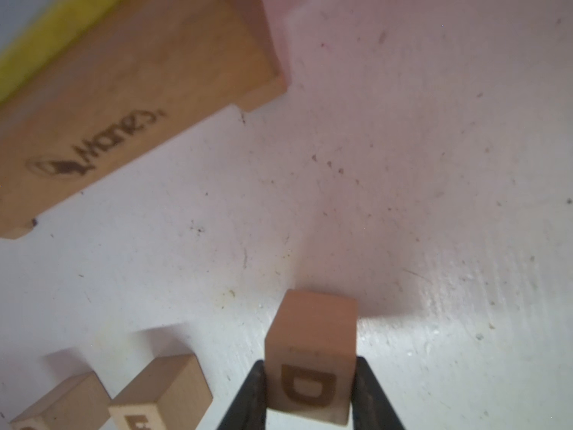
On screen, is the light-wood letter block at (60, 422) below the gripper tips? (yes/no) Yes
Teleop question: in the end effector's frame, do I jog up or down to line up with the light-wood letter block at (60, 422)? Down
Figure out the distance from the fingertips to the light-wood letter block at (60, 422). 164 mm
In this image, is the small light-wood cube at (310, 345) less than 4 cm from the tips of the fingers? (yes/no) Yes
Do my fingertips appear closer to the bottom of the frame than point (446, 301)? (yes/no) Yes
